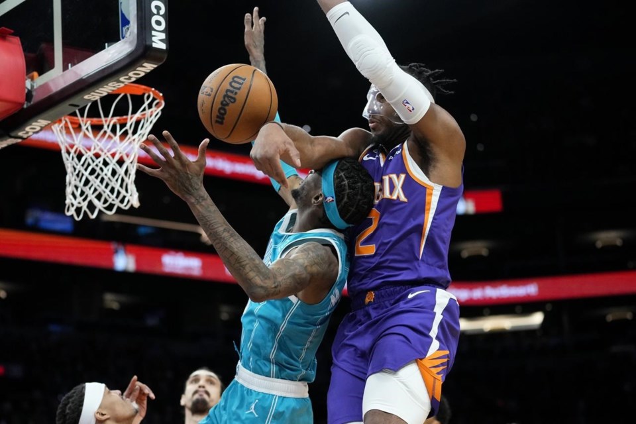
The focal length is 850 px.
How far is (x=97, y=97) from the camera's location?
184 inches

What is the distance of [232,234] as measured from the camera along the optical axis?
3.05 m

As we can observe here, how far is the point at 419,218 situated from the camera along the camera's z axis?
3.52 m

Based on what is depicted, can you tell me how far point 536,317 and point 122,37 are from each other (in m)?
18.8

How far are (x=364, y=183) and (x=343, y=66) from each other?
16595mm

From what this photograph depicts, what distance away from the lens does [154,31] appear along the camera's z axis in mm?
4367

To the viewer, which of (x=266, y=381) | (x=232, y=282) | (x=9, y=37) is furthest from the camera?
(x=232, y=282)

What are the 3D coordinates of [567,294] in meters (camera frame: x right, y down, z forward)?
(5.51, 1.82, 18.75)

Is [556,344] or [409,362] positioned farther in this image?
[556,344]

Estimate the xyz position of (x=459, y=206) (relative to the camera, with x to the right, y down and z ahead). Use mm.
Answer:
(2968, -118, 17812)

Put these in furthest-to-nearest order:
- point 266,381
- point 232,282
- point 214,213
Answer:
point 232,282
point 266,381
point 214,213

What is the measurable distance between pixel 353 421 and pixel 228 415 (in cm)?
66

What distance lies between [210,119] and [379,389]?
4.18 ft

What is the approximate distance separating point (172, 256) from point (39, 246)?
8.19ft

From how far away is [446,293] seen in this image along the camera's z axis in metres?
3.51

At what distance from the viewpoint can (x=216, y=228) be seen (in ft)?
9.96

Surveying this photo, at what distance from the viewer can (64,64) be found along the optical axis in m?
4.76

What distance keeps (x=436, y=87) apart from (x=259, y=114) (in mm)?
939

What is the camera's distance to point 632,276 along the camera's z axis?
18.3m

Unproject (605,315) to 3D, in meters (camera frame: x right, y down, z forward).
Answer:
(7.32, 2.63, 21.64)

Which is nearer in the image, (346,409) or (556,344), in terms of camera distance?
(346,409)

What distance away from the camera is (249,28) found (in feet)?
13.9

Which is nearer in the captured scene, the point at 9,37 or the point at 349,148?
the point at 349,148
